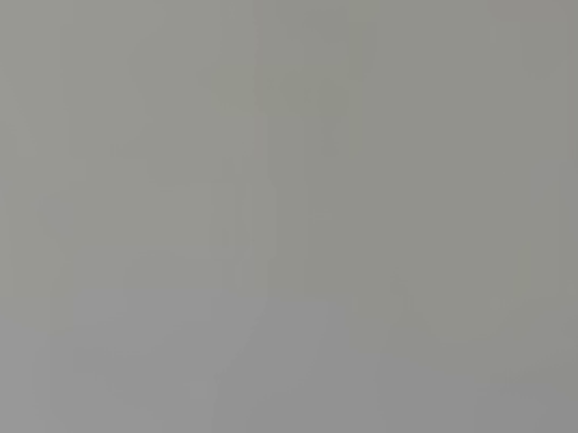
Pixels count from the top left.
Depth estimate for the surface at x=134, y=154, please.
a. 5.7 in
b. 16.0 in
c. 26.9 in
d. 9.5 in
b.
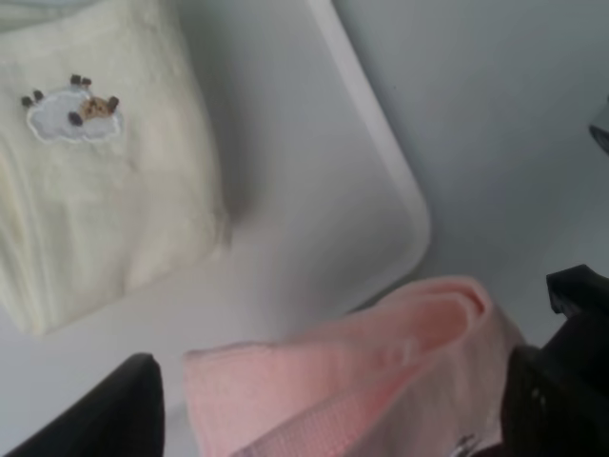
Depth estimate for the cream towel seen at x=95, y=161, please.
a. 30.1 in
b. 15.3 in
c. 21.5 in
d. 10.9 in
d.
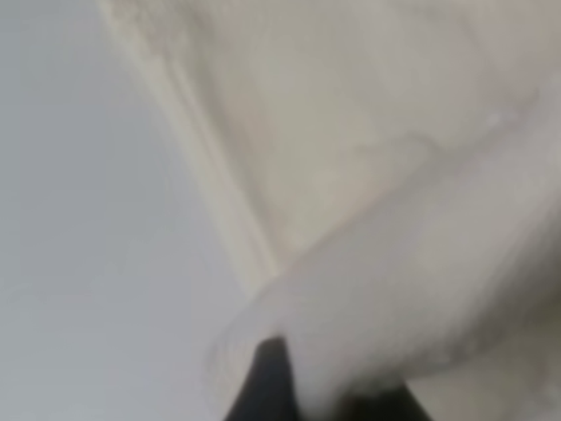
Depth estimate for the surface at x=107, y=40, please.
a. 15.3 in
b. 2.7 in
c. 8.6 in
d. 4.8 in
c.
